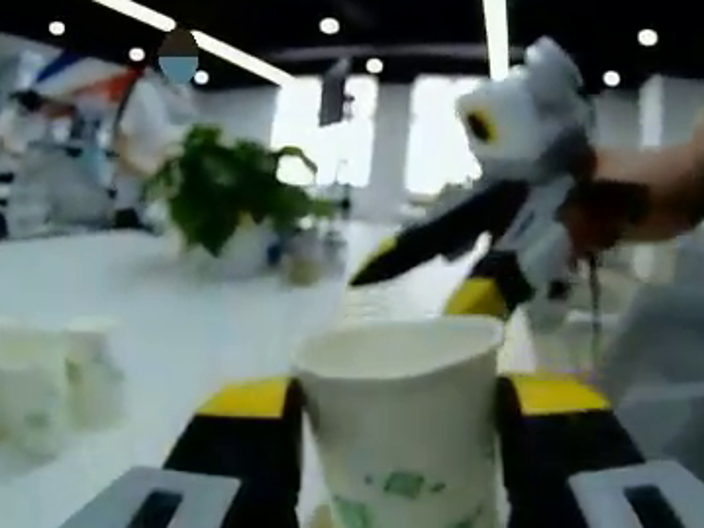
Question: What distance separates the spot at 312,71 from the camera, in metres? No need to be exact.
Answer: Close to 5.25 m.

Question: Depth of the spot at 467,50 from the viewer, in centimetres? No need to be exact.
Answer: It's about 450 cm away.

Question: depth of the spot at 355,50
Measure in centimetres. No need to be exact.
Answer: The camera is 477 cm from the spot at 355,50.

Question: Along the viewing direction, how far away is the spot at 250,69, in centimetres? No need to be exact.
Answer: It's roughly 518 cm from the lens.

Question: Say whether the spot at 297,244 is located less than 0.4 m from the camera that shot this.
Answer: No

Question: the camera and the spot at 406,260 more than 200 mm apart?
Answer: Yes

